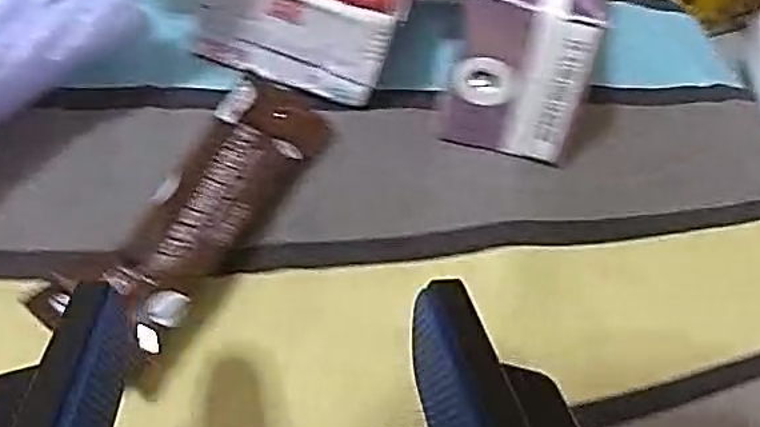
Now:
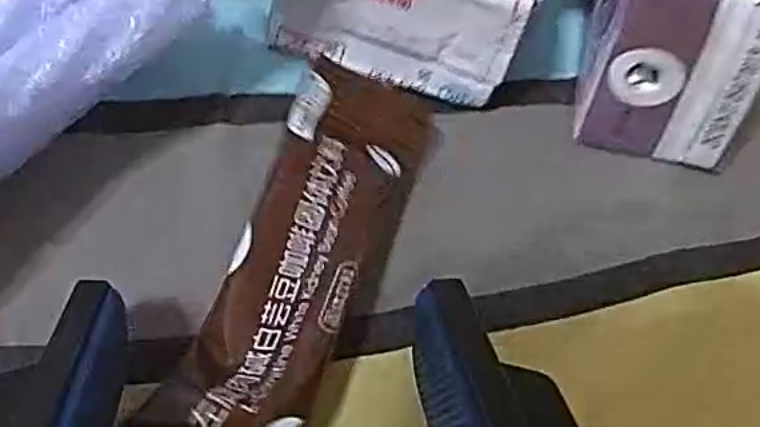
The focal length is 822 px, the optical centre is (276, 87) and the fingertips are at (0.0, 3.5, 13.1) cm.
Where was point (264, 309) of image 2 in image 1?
[173, 228]
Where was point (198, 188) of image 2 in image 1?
[131, 149]
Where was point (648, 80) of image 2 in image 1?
[487, 84]
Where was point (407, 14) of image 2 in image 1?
[298, 29]
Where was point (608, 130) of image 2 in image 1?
[459, 125]
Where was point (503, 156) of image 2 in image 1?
[379, 145]
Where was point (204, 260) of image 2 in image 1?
[132, 197]
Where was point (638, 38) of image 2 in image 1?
[477, 49]
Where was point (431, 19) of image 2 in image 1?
[317, 34]
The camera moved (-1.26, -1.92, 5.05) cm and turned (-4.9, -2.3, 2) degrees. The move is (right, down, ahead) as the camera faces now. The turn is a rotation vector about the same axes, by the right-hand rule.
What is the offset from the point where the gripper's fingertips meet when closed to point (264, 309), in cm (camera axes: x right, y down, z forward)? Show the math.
In image 1: (173, 228)
Lens distortion: small
Without the rotation = (173, 228) rotated by (4.9, 2.3, -2) degrees = (211, 159)
Parallax in y = 159 - 309 = -150 px
Pixels from centre = 159 - 87 = 72 px
Depth = (focal length · move down - pixels from centre · move ahead) / parallax = (822 · (-1.92) - 72 · 5.05) / (-150) = (-1578.24 - 363.6) / (-150) = -1941.84 / (-150) = 12.9 cm
Right of the camera = (x - centre x) · depth / focal length = (264 - 276) · 12.9 / 822 = -0.2 cm
Down from the camera = (y - centre y) · depth / focal length = (309 - 87) · 12.9 / 822 = 3.5 cm
From the fingertips = (right, down, depth) - fingertips = (-0.2, 3.5, 12.9) - (0.0, 3.5, 13.1) = (-0.2, 0.0, -0.2) cm
Would closing now pinch that exact spot? yes
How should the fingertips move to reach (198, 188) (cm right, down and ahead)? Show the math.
In image 1: (131, 149)
Lens distortion: small
Without the rotation = (131, 149) rotated by (4.9, 2.3, -2) degrees = (166, 83)
Parallax in y = 83 - 188 = -105 px
Pixels from centre = 83 - 87 = -4 px
Depth = (focal length · move down - pixels from centre · move ahead) / parallax = (822 · (-1.92) - (-4) · 5.05) / (-105) = (-1578.24 - (-20.2)) / (-105) = -1558.04 / (-105) = 14.8 cm
Right of the camera = (x - centre x) · depth / focal length = (198 - 276) · 14.8 / 822 = -1.4 cm
Down from the camera = (y - centre y) · depth / focal length = (188 - 87) · 14.8 / 822 = 1.8 cm
From the fingertips = (right, down, depth) - fingertips = (-1.4, 1.8, 14.8) - (0.0, 3.5, 13.1) = (-1.4, -1.7, 1.7) cm
Would closing now pinch that exact spot? no
